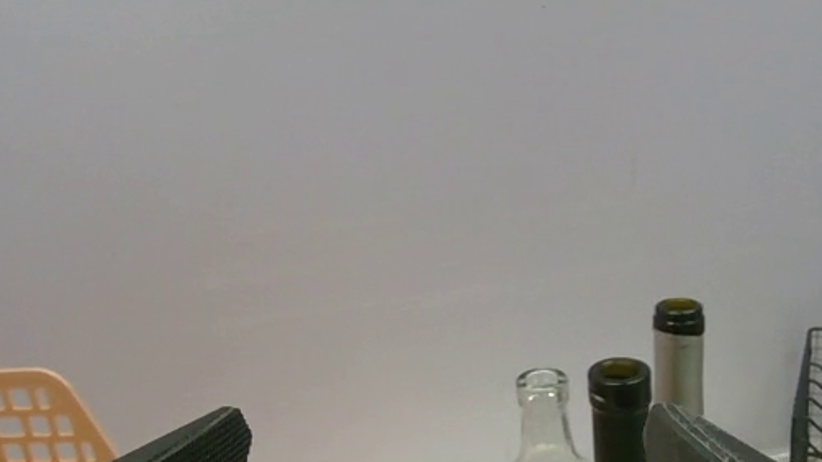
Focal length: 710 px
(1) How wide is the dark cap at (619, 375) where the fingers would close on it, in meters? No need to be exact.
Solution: 0.03 m
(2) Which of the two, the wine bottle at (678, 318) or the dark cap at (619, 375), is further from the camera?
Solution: the wine bottle
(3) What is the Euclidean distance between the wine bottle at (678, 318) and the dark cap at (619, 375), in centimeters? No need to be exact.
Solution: 8 cm
